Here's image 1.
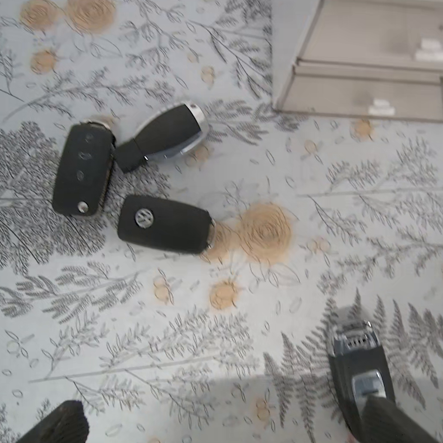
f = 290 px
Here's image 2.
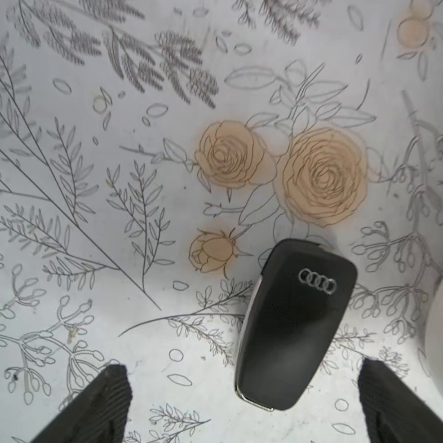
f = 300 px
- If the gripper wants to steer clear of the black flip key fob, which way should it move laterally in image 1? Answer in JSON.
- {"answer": "right"}
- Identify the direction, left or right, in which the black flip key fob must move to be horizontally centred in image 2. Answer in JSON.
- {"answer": "left"}
